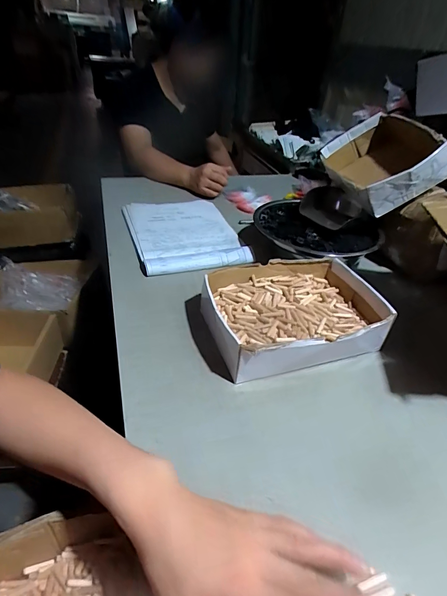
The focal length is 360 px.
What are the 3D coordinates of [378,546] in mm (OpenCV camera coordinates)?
(142, 229, 328)

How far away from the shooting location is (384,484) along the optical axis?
369 millimetres

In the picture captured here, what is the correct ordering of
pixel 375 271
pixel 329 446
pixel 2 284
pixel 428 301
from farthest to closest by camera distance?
1. pixel 2 284
2. pixel 375 271
3. pixel 428 301
4. pixel 329 446

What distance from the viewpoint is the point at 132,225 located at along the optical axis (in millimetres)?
737

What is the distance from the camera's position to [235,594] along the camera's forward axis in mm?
243

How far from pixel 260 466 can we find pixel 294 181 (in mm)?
853

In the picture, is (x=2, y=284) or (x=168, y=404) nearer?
(x=168, y=404)

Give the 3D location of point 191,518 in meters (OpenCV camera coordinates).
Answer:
(-0.024, 0.167, 0.270)

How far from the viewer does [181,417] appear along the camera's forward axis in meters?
0.409

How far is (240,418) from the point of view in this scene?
417mm

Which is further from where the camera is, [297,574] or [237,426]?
[237,426]

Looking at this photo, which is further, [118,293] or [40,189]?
[40,189]

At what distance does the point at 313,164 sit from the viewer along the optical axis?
4.183 ft

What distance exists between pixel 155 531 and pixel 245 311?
30.7 centimetres

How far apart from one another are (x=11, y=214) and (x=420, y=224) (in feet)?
3.454

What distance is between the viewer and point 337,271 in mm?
591

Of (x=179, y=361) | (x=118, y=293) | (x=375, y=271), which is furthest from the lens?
(x=375, y=271)

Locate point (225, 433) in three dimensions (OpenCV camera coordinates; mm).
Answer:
(3, 152, 399)

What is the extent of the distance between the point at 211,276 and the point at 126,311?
0.449 feet

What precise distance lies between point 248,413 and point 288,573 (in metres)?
0.175

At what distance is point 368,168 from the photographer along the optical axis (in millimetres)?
781

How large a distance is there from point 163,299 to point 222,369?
0.549 ft

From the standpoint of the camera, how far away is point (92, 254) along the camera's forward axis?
114.6 centimetres
